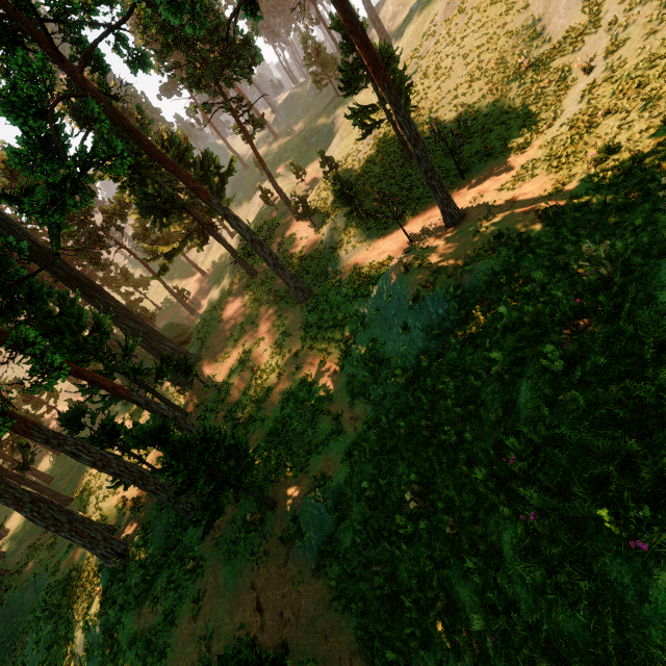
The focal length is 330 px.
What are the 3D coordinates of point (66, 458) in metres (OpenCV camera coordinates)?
(-30.11, 14.14, 37.56)

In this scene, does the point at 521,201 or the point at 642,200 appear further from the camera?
the point at 521,201

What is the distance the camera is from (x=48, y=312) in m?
19.0

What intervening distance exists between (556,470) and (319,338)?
1542 cm

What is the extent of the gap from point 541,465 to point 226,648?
26.9ft

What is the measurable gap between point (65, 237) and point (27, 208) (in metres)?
25.8

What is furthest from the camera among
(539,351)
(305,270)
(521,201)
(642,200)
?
(305,270)

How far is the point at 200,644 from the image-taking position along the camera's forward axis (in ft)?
36.6

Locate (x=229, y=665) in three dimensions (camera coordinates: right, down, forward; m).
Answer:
(-2.32, 7.43, 7.45)

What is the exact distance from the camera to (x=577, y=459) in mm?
3996

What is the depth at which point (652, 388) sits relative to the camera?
3338 millimetres

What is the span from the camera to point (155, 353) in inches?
1032

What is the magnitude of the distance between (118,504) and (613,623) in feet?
80.9

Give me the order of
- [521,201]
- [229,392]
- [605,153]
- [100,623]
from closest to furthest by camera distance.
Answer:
1. [605,153]
2. [521,201]
3. [100,623]
4. [229,392]

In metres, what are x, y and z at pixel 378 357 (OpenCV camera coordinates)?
(1.91, 1.03, 14.03)

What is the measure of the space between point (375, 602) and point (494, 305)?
9196 mm

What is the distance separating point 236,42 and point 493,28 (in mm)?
20917

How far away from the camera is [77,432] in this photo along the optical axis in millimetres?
16250

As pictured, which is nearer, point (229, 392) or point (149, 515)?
point (149, 515)

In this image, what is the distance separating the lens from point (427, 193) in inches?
749

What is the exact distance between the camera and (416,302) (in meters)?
12.2

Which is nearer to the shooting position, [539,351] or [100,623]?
[539,351]

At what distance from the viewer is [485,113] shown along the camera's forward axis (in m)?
18.7
